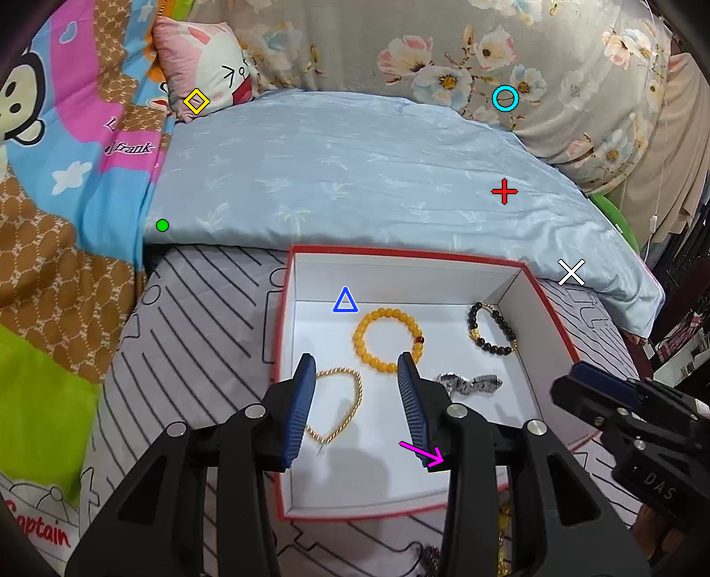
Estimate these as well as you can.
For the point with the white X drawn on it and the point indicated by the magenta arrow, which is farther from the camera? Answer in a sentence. The farther one is the point with the white X drawn on it.
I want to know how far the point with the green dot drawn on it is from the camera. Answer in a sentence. The depth is 243 millimeters.
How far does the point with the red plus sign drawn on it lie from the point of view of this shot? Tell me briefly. 456 millimeters.
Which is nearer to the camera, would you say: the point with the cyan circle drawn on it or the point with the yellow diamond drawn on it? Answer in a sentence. The point with the yellow diamond drawn on it is closest.
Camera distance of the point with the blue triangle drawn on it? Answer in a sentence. It's 253 millimeters away.
